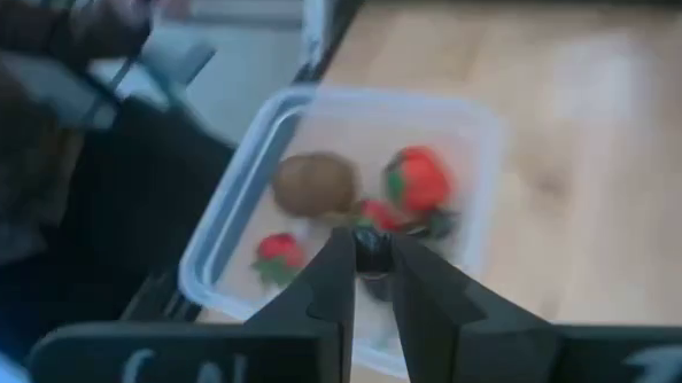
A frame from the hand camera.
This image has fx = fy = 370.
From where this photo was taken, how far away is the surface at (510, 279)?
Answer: The depth is 25.5cm.
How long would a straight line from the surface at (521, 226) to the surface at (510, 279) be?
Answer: roughly 4.2cm
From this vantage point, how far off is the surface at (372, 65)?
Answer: Roughly 39.8cm from the viewpoint.
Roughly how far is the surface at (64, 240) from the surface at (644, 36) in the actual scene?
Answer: Best guess: 63.2cm.
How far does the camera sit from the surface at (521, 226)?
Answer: Around 27.3cm.
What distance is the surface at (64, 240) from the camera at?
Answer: About 41.8cm from the camera.
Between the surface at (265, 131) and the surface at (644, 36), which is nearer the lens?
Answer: Should be the surface at (265, 131).
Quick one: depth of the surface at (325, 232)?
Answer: 30.2cm, roughly.
